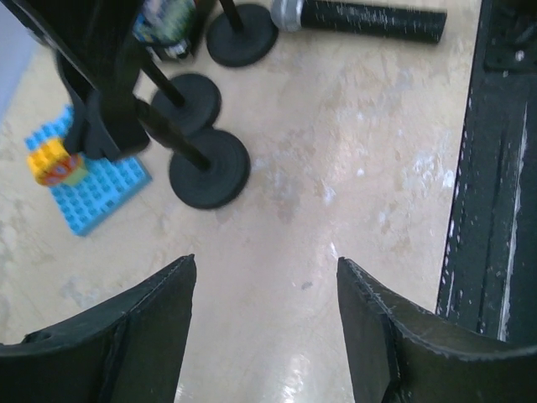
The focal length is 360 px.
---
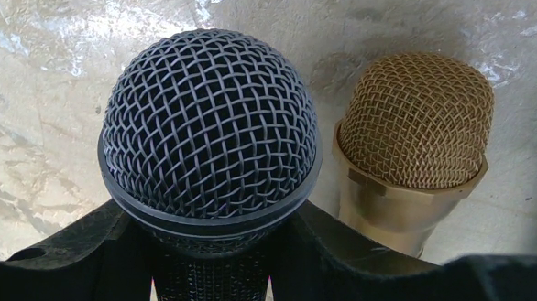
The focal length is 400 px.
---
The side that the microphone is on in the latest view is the right.
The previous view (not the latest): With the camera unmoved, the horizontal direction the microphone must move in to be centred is left.
